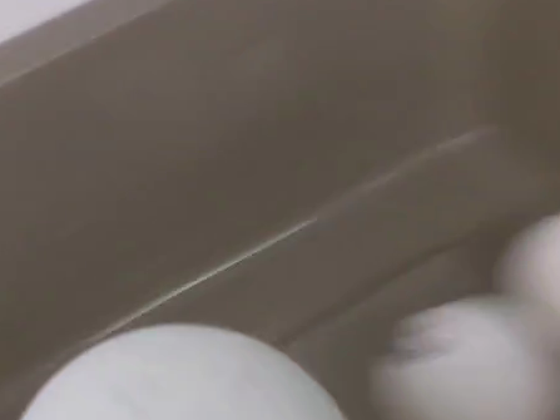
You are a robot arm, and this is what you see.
Point column 173, row 57 appears at a camera distance of 12.0 inches.
In this photo, of point column 112, row 369 and point column 515, row 20, the one closer to the camera is point column 112, row 369.
Weighing point column 58, row 110 against point column 415, row 42 for camera distance, the nearer is point column 58, row 110.
Along the camera's viewing axis, point column 528, row 283 is 12.6 inches out.
From where the picture was taken, point column 11, row 128 is about 11.2 inches away.
